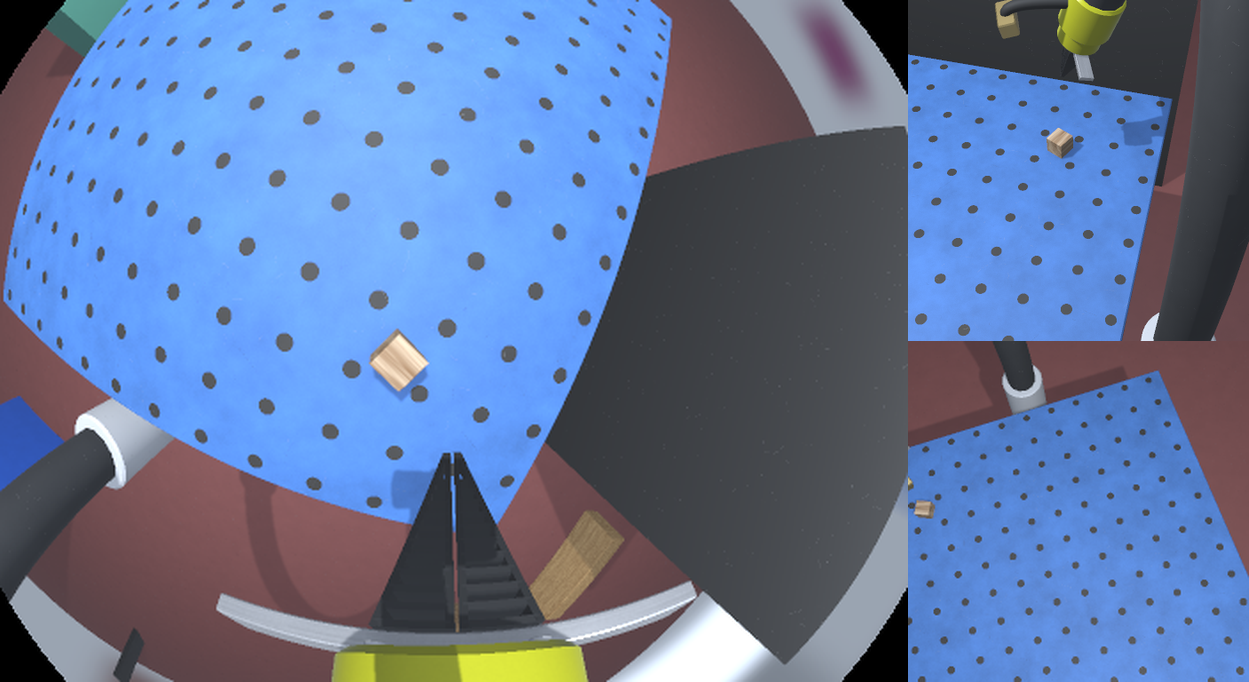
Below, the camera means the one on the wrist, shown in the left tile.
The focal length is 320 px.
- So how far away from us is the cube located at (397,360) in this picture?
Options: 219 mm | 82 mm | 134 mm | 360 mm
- 219 mm
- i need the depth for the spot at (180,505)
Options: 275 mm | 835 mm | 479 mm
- 835 mm
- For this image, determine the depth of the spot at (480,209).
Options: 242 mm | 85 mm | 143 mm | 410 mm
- 242 mm
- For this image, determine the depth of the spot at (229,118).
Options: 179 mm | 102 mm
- 179 mm
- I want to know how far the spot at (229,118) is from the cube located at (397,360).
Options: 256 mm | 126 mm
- 256 mm
